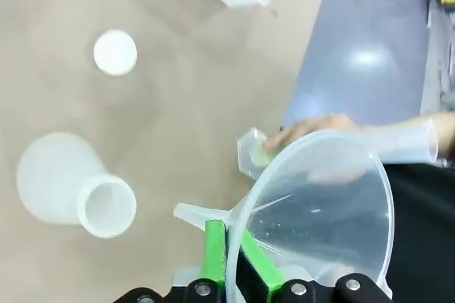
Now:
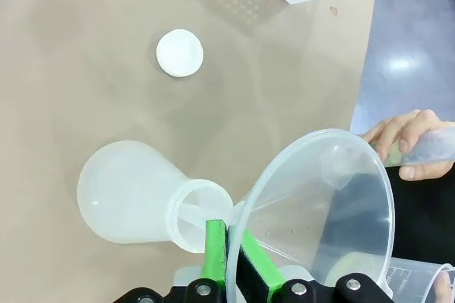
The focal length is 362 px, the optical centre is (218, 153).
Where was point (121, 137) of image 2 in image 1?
[57, 128]
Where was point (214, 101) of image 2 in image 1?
[145, 97]
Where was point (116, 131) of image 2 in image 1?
[53, 123]
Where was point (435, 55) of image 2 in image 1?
[399, 53]
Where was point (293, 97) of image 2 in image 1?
[224, 95]
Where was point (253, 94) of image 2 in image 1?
[184, 92]
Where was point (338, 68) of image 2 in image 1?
[274, 68]
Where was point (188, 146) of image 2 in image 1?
[118, 138]
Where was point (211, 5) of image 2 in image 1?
[149, 7]
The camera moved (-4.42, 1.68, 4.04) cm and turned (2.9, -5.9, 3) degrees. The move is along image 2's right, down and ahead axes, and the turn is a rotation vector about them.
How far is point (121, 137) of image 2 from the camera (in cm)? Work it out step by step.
Match in image 1: (57, 128)
Lens distortion: too large to triangulate
Depth by eye ~ 36.6 cm
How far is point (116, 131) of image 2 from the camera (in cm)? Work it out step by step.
Match in image 1: (53, 123)
Lens distortion: too large to triangulate
Depth by eye ~ 36.3 cm
